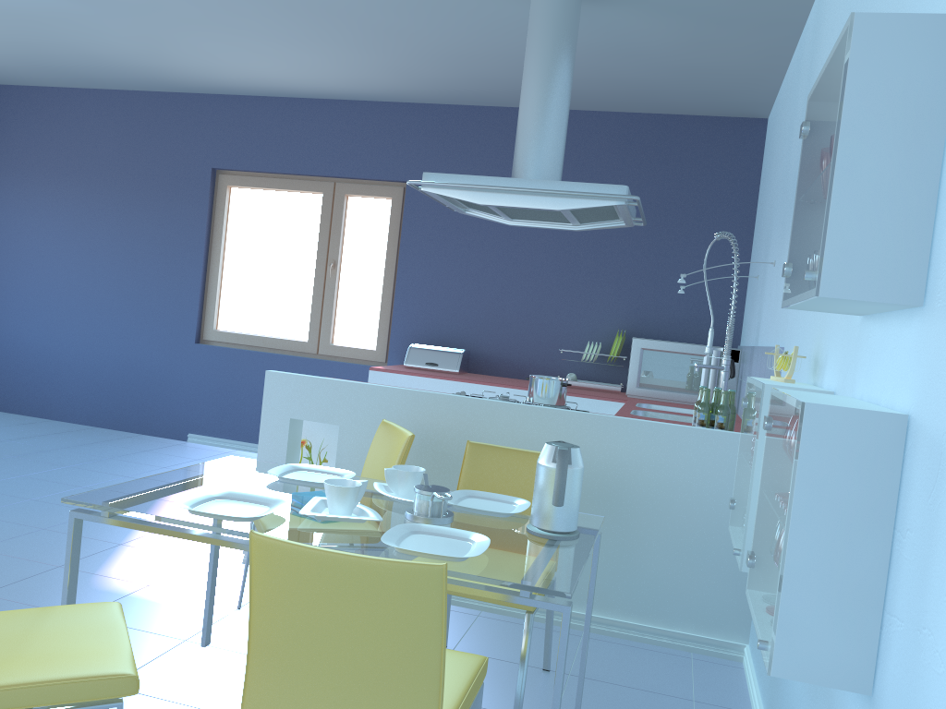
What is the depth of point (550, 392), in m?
3.228
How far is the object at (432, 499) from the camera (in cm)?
204.2
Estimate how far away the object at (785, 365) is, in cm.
223.3
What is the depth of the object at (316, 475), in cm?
234.1
